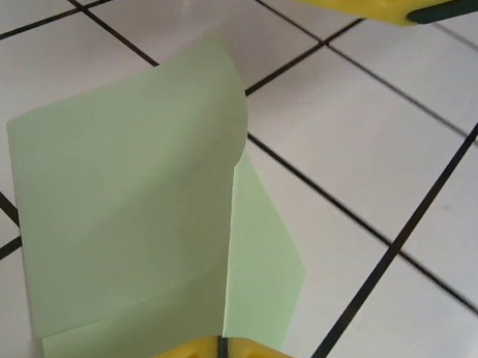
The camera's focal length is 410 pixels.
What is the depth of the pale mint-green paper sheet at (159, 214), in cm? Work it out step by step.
Actual span: about 9.5 cm
Edges: (24, 248), (263, 188)
Span in the image = sqrt((263 - 24)^2 + (248 - 188)^2) = 246 px
Distance from the camera = focal length * actual span / span in the image = 410 * 9.5 / 246 = 15.8 cm
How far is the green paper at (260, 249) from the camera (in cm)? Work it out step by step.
Actual span: about 2.6 cm
Edges: (230, 248), (297, 252)
Span in the image = sqrt((297 - 230)^2 + (252 - 248)^2) = 67 px
Distance from the camera = focal length * actual span / span in the image = 410 * 2.6 / 67 = 15.9 cm
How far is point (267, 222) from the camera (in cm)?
16.5
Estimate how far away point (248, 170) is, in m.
0.179
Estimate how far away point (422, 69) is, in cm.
25.4
